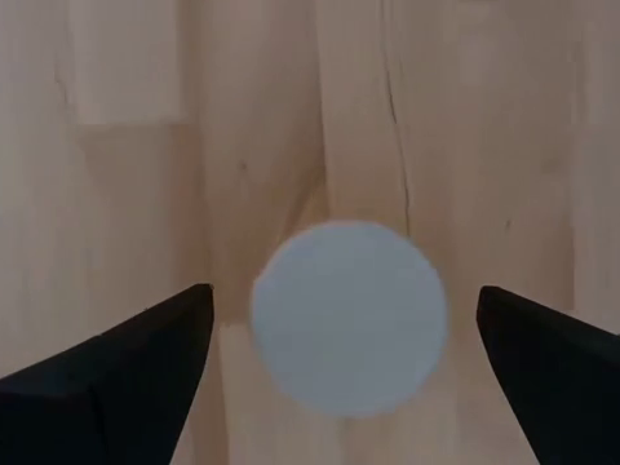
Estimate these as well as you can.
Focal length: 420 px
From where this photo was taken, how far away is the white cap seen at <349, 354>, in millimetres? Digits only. 96
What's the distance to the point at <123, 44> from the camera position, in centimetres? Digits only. 15.8
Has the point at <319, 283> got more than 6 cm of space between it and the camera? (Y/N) Y
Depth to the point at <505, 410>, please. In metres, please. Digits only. 0.165
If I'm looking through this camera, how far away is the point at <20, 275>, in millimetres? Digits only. 165
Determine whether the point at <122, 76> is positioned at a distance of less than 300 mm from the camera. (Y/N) Y
